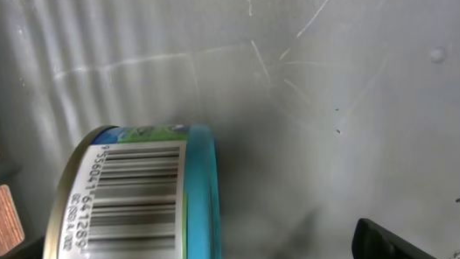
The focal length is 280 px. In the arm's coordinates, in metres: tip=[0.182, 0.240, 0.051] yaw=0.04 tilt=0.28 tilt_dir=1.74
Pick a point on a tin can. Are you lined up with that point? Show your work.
Tin can: pixel (132, 240)
Where the gripper would land: (222, 192)
Gap right in the picture ≈ -0.018 m
Gap up in the picture ≈ 0.015 m (as if seen from straight overhead; perspective puts the point's pixel below the landing spot)
Picture right, in the arm's axes = (cos(yaw), sin(yaw)) = (cos(0.04), sin(0.04)) = (0.999, 0.040)
Picture up, in the arm's axes = (-sin(yaw), cos(yaw)) = (-0.040, 0.999)
Move = gap right * picture right + gap up * picture up = -0.018 * (0.999, 0.040) + 0.015 * (-0.040, 0.999) = (-0.019, 0.014) m
Goal = tip + move = (0.182, 0.240) + (-0.019, 0.014) = (0.163, 0.254) m
Distance to move = sqrt((-0.019)^2 + 0.014^2) = 0.024 m
Lined up (within 0.02 m)? 0.024 >= 0.02, so no
